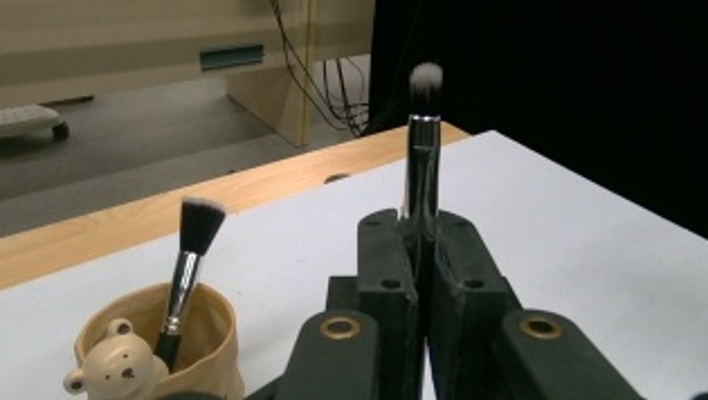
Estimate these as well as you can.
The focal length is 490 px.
### Which one's further back, the thin brush seen at (421, 140) or the surface at (64, 46)?
The surface at (64, 46)

### camera to the surface at (706, 255) distance pls
Around 19.2 inches

### i need the depth for the surface at (338, 351)
Around 2.6 inches

### Need depth of the cup seen at (158, 376) from the camera.
Around 8.9 inches

### Of the surface at (304, 243) and the surface at (257, 315), which one is farther from the camera?
The surface at (304, 243)

### What's the range from the camera to the surface at (607, 288)?
Around 17.0 inches

### The surface at (493, 135) — depth?
Around 26.8 inches

